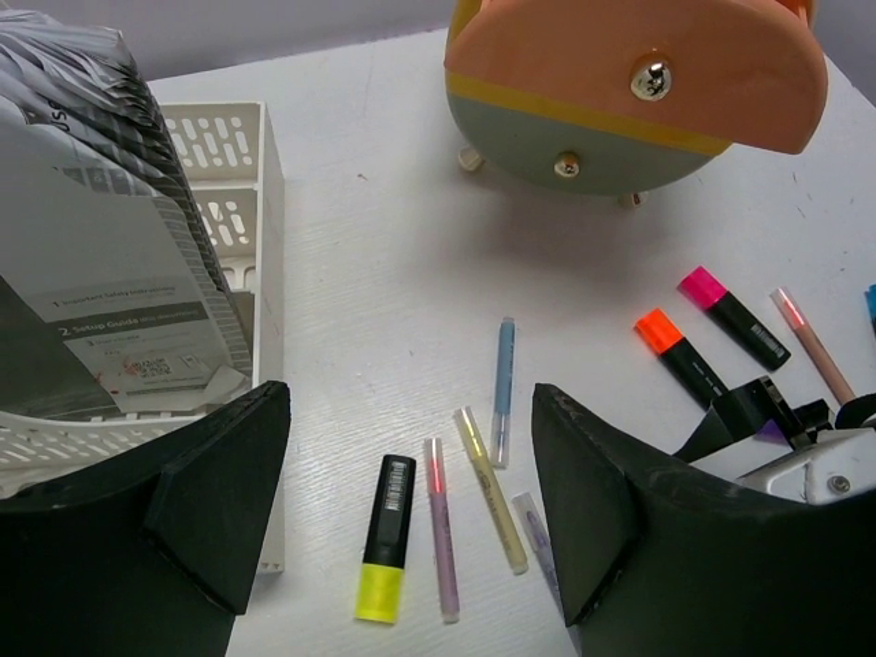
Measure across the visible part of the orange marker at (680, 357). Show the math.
Actual size ~ 2.6 cm
Endpoints: (668, 368), (693, 346)
Size in pixels = sqrt((693 - 668)**2 + (368 - 346)**2) = 33 px
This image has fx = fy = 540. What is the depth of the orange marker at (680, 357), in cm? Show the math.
Distance from the camera = focal length * actual size / size in pixels = 540 * 2.6 / 33 = 42.5 cm
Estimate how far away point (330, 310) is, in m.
0.43
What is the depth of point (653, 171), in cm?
43.7
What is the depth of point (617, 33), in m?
0.27
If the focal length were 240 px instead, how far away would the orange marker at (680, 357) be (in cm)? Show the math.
Distance from the camera = focal length * actual size / size in pixels = 240 * 2.6 / 33 = 18.9 cm
